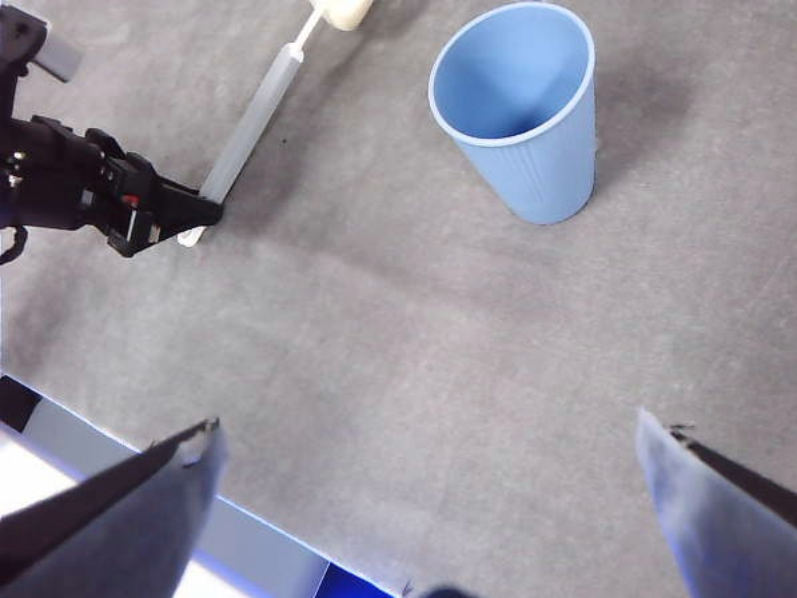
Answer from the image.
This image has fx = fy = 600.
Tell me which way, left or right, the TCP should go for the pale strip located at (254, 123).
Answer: left
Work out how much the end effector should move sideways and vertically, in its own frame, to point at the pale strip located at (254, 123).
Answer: 15.0 centimeters left, 4.2 centimeters up
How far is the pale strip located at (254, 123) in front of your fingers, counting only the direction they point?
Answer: 40.6 centimeters
